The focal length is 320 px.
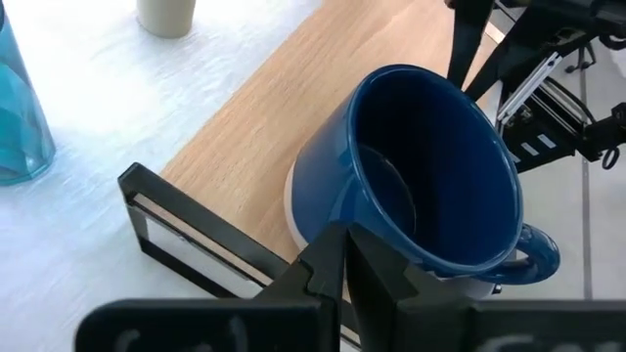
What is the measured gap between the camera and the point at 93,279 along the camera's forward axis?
0.268 meters

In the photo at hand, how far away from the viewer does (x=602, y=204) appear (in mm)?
2556

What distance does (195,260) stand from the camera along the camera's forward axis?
23.1cm

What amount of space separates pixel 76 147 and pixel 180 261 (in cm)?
15.5

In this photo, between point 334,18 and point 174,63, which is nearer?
point 334,18

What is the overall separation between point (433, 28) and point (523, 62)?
21.2 centimetres

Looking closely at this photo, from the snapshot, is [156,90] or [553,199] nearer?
[156,90]

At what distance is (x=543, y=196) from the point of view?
7.469 ft

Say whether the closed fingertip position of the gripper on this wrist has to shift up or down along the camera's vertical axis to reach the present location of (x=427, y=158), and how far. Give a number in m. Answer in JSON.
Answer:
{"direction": "up", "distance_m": 0.032}

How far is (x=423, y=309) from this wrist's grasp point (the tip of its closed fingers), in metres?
0.063

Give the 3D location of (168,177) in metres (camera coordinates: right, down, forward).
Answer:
(-0.082, -0.001, 0.176)

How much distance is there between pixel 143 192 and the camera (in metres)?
0.155

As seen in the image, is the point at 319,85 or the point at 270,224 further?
the point at 319,85

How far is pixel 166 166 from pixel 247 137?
53 millimetres

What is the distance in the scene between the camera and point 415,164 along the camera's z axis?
214mm

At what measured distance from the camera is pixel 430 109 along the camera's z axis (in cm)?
18.7

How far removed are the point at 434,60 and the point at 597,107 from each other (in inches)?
140.13

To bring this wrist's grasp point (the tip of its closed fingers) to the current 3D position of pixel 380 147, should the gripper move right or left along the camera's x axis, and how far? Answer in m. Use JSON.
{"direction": "right", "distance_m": 0.034}

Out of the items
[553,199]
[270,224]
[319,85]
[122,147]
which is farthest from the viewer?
[553,199]

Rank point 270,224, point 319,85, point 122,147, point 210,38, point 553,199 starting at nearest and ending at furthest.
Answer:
1. point 270,224
2. point 319,85
3. point 122,147
4. point 210,38
5. point 553,199

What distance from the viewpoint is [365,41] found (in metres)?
0.295

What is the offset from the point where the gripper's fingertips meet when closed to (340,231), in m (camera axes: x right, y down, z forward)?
(-0.003, -0.004, -0.015)

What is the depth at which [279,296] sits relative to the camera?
58mm

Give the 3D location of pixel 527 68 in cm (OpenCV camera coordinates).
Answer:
(41.9, -21.8, 61.9)

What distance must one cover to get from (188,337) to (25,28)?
0.427 meters

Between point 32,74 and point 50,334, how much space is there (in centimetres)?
23.9

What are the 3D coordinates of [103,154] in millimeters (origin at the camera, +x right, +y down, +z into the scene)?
(-207, -24, 305)
